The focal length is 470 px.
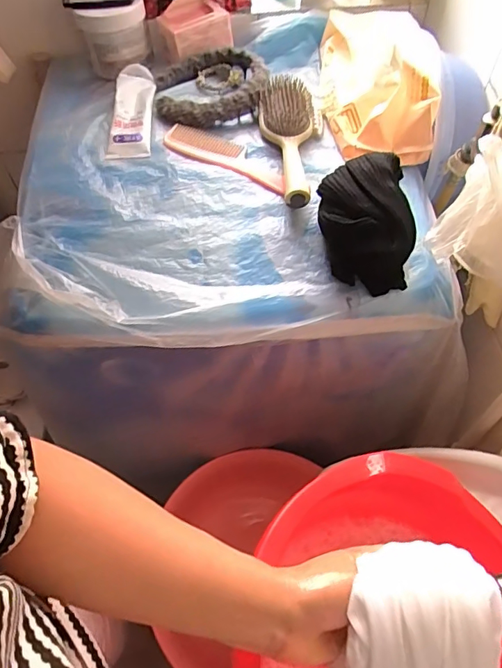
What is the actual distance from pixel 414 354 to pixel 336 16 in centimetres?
50.7

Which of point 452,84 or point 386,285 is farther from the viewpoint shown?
point 452,84

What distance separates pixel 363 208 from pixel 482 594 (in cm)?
36.2

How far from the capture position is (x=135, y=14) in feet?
2.168

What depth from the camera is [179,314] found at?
20.21 inches

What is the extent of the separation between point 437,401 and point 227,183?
17.41 inches

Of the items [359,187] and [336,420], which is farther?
[336,420]

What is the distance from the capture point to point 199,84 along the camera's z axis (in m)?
0.692

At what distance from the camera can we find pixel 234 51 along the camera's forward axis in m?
0.684

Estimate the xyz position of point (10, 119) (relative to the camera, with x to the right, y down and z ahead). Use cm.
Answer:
(-41.8, -37.2, 82.6)

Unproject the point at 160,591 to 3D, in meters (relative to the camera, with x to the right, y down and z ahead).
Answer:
(-0.059, 0.170, 0.310)

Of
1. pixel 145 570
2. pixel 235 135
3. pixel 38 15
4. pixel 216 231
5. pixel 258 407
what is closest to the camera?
pixel 145 570

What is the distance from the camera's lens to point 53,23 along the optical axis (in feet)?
3.091

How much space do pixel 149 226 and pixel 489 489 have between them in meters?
0.532

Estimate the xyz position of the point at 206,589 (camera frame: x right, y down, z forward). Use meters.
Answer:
(-0.029, 0.169, 0.312)

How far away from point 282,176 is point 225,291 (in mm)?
178

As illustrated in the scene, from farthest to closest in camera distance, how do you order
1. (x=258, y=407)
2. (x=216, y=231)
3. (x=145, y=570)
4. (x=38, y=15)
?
(x=38, y=15)
(x=258, y=407)
(x=216, y=231)
(x=145, y=570)

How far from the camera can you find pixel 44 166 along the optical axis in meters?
0.616

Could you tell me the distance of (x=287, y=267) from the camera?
55.2 centimetres

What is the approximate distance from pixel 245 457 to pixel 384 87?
617mm

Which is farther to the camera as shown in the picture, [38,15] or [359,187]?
[38,15]

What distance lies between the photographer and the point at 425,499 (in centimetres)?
51.4

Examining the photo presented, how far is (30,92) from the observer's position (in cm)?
78.4
